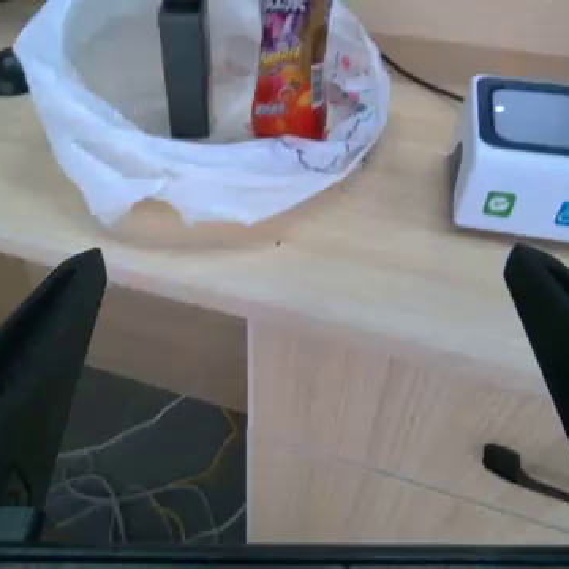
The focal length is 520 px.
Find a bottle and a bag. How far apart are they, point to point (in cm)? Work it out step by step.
Bottle: at (290, 101), depth ≈ 40.2 cm
Bag: at (233, 176), depth ≈ 34.8 cm
Gap in the image plane ≈ 8.0 cm
Depth gap = 40.2 − 34.8 = 5.4 cm
Straight-line distance = √(gap in the image plane² + depth gap²) = √(8.0² + 5.4²) = 9.7 cm
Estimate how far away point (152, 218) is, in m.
0.35
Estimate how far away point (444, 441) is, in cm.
33.3
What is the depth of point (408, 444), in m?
0.35
